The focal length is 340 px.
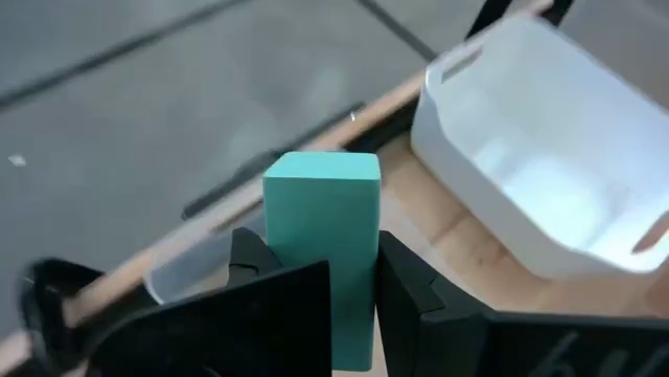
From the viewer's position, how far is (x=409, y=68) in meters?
1.491

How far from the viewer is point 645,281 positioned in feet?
0.924

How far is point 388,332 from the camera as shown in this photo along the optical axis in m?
0.082

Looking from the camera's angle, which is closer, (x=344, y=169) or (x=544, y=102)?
(x=344, y=169)

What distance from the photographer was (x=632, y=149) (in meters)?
0.280

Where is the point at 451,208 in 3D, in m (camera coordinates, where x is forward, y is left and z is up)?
(0.297, -0.100, -0.015)

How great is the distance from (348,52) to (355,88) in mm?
210

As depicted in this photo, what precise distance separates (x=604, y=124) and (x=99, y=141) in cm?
145.1

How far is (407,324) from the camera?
6.7 cm

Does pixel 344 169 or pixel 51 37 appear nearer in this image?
pixel 344 169

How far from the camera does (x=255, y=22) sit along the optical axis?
1.545 meters

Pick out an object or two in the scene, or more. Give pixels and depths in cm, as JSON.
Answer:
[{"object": "teal block", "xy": [321, 246], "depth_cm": 8.5}]

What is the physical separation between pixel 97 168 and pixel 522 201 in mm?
1343

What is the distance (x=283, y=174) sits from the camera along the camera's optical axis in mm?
84

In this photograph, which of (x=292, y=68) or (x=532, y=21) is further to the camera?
(x=292, y=68)

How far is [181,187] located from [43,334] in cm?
103.7

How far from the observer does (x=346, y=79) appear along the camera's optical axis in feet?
4.727

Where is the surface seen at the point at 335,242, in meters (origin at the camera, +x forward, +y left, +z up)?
(0.084, 0.000, -0.013)
